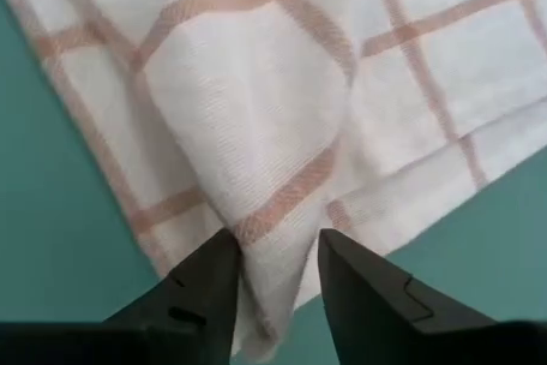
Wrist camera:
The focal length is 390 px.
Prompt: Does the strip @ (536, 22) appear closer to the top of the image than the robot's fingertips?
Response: yes

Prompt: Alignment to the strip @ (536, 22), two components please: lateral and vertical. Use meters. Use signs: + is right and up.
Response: 0.110, 0.060

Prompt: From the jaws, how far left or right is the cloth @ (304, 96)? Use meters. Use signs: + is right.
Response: 0.009

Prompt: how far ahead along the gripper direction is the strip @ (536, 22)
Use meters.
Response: 0.073

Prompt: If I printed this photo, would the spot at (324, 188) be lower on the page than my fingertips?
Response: no

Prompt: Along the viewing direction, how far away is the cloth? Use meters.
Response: 0.114

